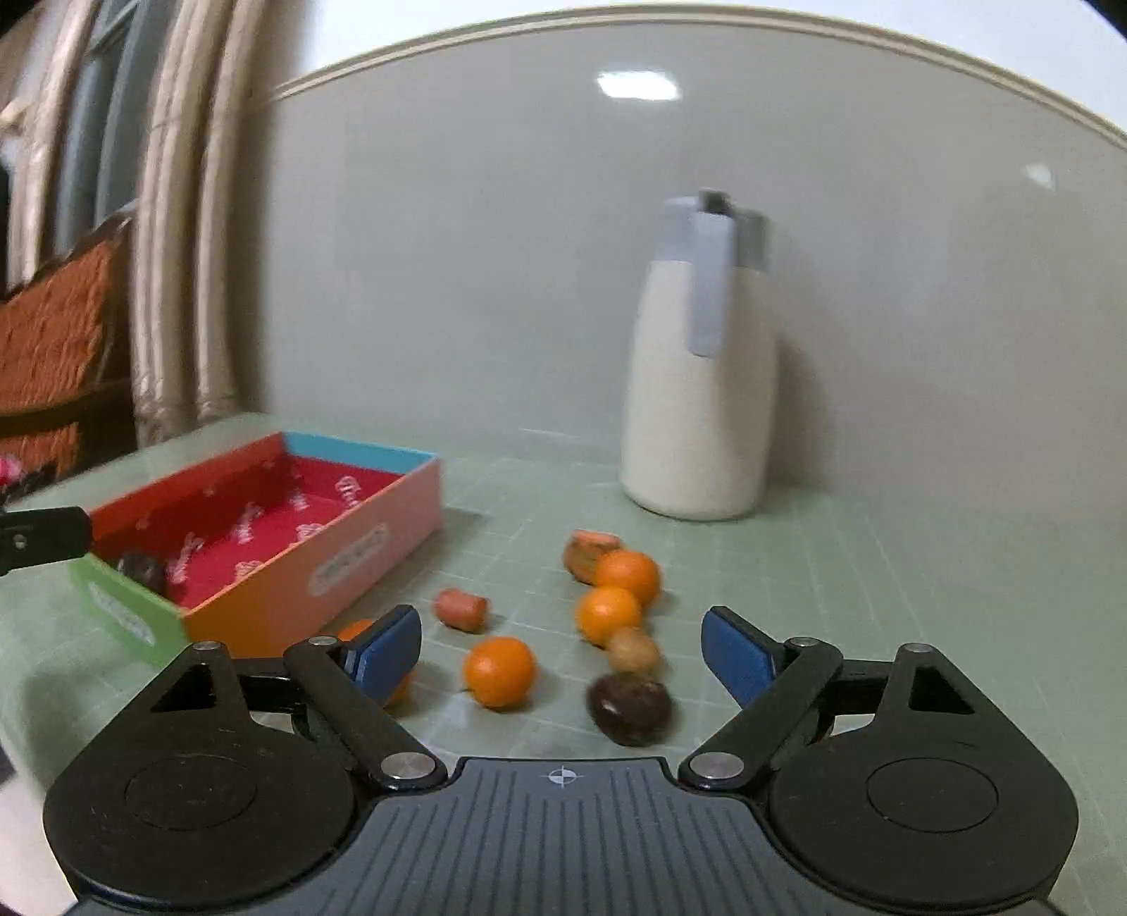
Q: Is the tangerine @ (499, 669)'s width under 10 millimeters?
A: No.
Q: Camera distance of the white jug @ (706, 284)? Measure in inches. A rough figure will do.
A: 13 inches.
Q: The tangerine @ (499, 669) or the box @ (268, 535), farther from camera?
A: The box.
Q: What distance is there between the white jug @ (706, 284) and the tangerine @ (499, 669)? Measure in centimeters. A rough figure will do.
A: 27 centimeters.
